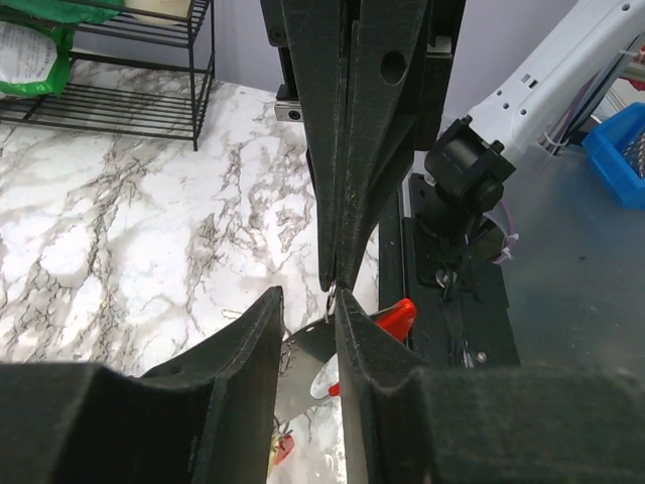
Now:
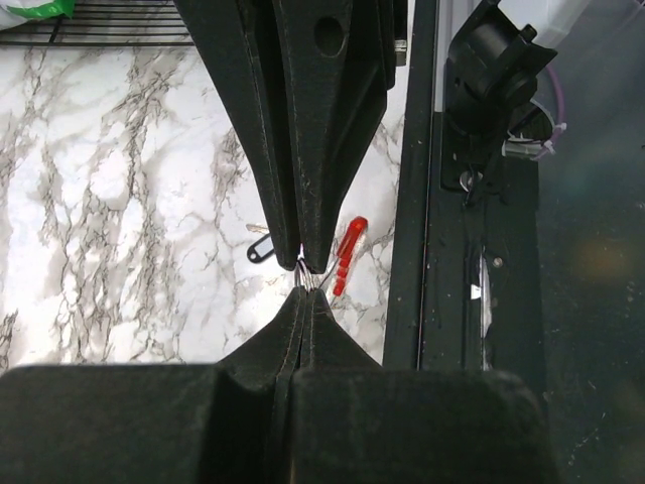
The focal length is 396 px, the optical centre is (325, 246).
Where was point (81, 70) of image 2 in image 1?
[52, 148]
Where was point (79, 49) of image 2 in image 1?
[53, 130]
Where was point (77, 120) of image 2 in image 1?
[38, 192]
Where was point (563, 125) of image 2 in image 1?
[516, 235]
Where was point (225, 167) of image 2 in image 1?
[201, 251]
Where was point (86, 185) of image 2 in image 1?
[35, 258]
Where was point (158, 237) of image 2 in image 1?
[117, 320]
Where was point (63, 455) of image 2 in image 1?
on the gripper
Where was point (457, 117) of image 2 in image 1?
[427, 221]
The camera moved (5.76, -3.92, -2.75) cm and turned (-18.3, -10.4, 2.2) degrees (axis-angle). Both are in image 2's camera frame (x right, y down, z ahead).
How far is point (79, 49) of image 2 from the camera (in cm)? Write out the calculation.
Same point in image 1: (53, 130)
Lens distortion: small
With the camera's turn undone = (53, 130) rotated by (18.3, 10.4, -2.2) degrees = (111, 6)
Shift in y = 6 - 49 = -43 px
Pixels from centre = 6 - 246 = -240 px
Depth = (focal length * move down - pixels from centre * move ahead) / shift = (396 * (-3.92) - (-240) * (-2.75)) / (-43) = (-1552.32 - 660) / (-43) = -2212.32 / (-43) = 51.4 cm
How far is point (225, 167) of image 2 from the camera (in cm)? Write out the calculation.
Same point in image 1: (201, 251)
Lens distortion: small
With the camera's turn undone = (201, 251) rotated by (18.3, 10.4, -2.2) degrees = (271, 126)
Shift in x = 271 - 225 = 46 px
Pixels from centre = 271 - 325 = -54 px
Depth = (focal length * move right - pixels from centre * move ahead) / shift = (396 * 5.76 - (-54) * (-2.75)) / 46 = (2280.96 - 148.5) / 46 = 2132.46 / 46 = 46.4 cm
